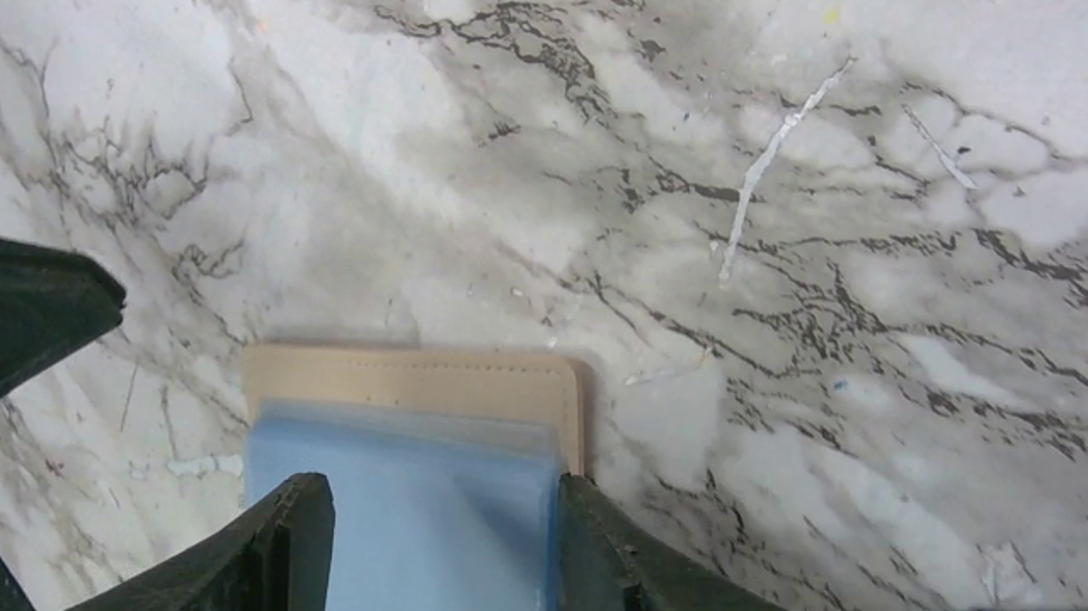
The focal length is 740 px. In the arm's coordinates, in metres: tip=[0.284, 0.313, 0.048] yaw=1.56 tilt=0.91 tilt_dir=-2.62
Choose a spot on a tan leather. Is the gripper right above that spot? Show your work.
Tan leather: pixel (423, 380)
Where the gripper would land: (492, 470)
Error right in the picture ≈ -0.027 m
Error up in the picture ≈ 0.019 m
Picture right, in the arm's axes = (cos(yaw), sin(yaw)) = (cos(1.56), sin(1.56)) = (0.011, 1.000)
Picture up, in the arm's axes = (-sin(yaw), cos(yaw)) = (-1.000, 0.011)
Move = error right × picture right + error up × picture up = -0.027 × (0.011, 1.000) + 0.019 × (-1.000, 0.011) = (-0.019, -0.027) m
Goal = tip + move = (0.284, 0.313) + (-0.019, -0.027) = (0.265, 0.286) m
Distance to move = √((-0.019)² + (-0.027)²) = 0.033 m
Lined up (within 0.02 m)? 0.033 ≥ 0.02, so no
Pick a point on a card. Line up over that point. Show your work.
Card: pixel (423, 564)
Where the gripper would land: (492, 470)
Error right in the picture ≈ -0.019 m
Error up in the picture ≈ -0.024 m
Picture right, in the arm's axes = (cos(yaw), sin(yaw)) = (cos(1.56), sin(1.56)) = (0.011, 1.000)
Picture up, in the arm's axes = (-sin(yaw), cos(yaw)) = (-1.000, 0.011)
Move = error right × picture right + error up × picture up = -0.019 × (0.011, 1.000) + (-0.024) × (-1.000, 0.011) = (0.024, -0.019) m
Goal = tip + move = (0.284, 0.313) + (0.024, -0.019) = (0.308, 0.294) m
Distance to move = √(0.024² + (-0.019)²) = 0.031 m
Lined up before moving (within 0.02 m)? 0.031 ≥ 0.02, so no
